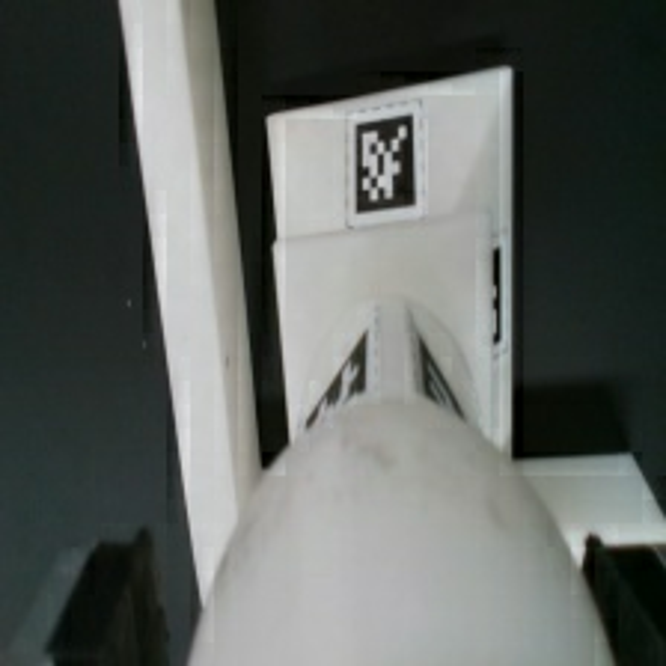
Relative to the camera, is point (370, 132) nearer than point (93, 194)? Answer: yes
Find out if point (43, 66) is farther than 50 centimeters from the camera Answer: no
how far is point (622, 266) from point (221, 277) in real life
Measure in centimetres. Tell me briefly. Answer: 14.5 centimeters
